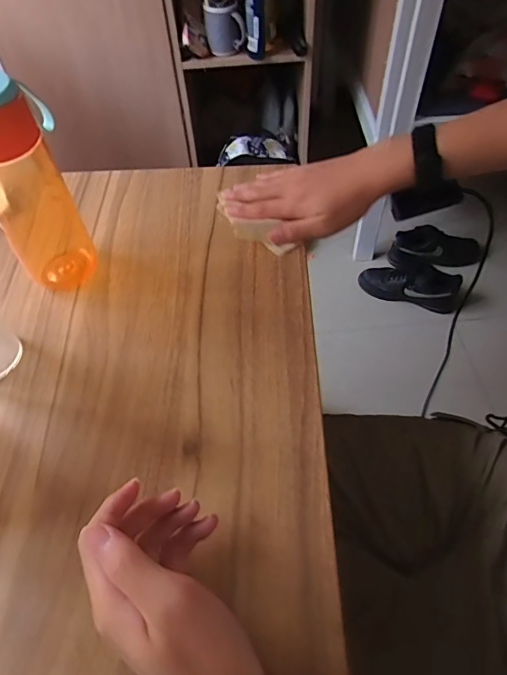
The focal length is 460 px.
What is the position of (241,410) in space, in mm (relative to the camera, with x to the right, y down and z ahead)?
(-10, 61, 389)

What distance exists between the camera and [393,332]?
1.38 m

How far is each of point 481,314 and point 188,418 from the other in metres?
1.24

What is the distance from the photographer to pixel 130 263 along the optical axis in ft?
1.61

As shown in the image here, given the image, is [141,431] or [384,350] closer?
[141,431]

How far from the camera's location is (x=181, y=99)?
126.2cm

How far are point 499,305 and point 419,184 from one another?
1.07 m

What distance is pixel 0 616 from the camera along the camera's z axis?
12.21 inches

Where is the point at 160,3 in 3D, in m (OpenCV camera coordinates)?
(-0.218, -0.786, 1.087)

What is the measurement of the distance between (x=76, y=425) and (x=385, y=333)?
113.6 cm

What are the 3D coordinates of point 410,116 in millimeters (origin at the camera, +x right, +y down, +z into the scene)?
(378, -534, 1115)

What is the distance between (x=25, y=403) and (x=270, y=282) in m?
0.25

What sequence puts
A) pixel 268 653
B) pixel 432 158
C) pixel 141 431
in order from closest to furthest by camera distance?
pixel 268 653, pixel 141 431, pixel 432 158

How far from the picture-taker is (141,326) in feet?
1.45

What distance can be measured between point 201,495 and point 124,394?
11.3 centimetres

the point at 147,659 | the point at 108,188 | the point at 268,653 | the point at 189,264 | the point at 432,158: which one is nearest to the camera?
the point at 147,659

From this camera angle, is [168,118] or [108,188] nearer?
[108,188]

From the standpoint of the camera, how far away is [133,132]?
1.34m

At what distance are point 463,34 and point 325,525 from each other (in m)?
1.59

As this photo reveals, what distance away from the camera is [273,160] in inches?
55.63

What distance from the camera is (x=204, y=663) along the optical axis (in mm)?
228

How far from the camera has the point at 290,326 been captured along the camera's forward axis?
1.439ft

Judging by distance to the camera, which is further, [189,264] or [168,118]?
[168,118]
